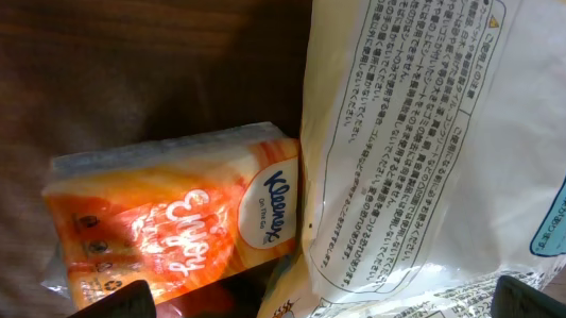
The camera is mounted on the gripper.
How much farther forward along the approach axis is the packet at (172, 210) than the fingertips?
0.016 metres
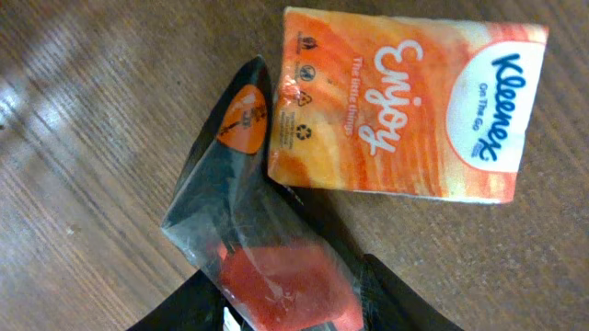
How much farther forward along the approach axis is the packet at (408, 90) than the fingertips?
0.010 metres
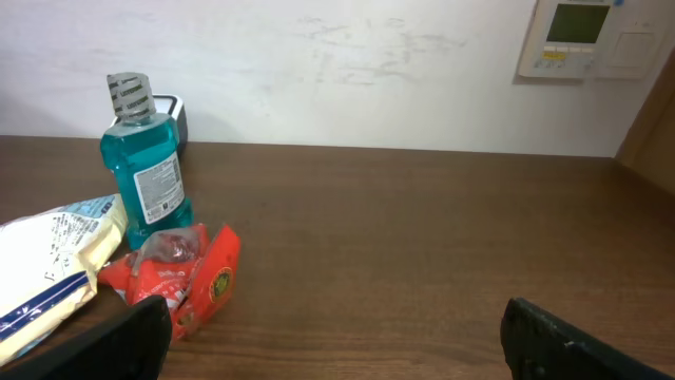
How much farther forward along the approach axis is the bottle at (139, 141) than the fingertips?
0.216 metres
